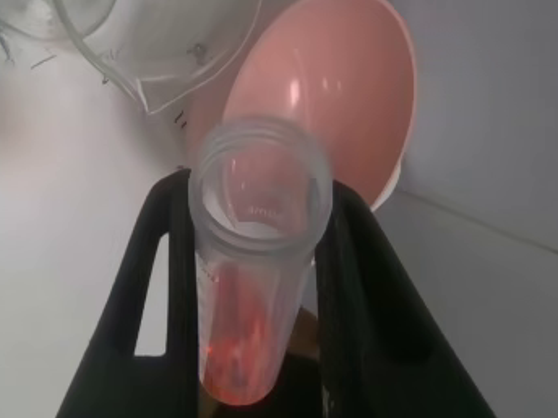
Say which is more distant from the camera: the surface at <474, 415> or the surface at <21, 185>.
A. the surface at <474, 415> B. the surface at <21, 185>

B

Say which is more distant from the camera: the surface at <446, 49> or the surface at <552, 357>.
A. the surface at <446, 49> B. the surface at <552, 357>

B

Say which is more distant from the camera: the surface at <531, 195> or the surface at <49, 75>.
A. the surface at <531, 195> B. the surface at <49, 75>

A

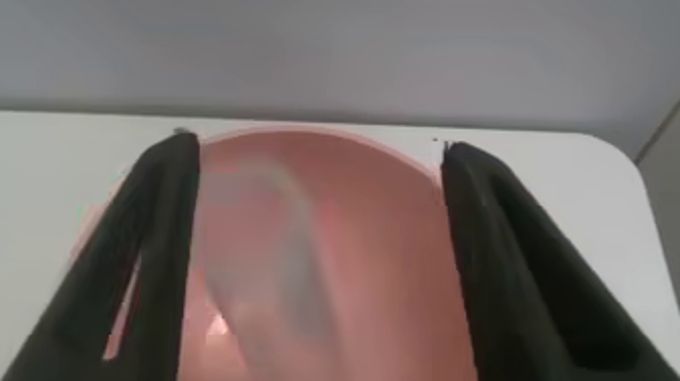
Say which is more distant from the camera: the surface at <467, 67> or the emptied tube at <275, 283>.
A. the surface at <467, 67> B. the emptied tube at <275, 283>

A

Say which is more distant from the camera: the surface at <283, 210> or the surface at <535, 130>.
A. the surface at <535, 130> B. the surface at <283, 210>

A

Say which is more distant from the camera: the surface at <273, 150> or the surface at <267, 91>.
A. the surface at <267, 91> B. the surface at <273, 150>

A

